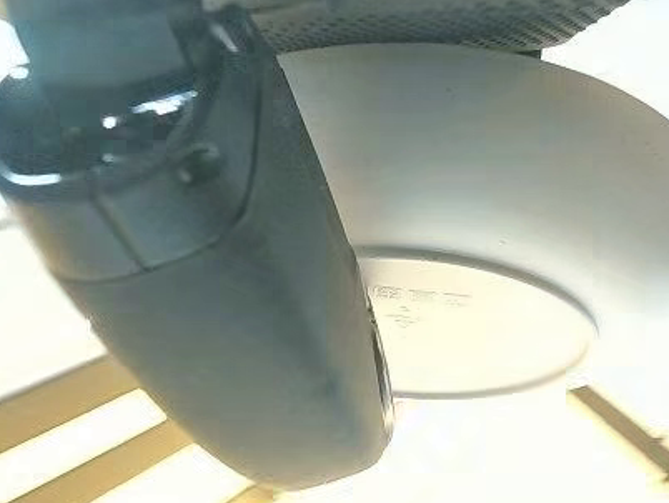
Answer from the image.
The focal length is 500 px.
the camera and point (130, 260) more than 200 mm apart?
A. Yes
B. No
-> B.
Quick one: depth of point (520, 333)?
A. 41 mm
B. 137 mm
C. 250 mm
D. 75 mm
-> B.
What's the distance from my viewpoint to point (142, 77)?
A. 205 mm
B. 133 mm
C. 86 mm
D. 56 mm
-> D.
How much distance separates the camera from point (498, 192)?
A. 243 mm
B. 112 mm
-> B.
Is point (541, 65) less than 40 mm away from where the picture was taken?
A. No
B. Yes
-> A.
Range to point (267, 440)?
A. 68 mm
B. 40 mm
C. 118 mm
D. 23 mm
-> C.
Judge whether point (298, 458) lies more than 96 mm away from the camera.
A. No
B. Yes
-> B.
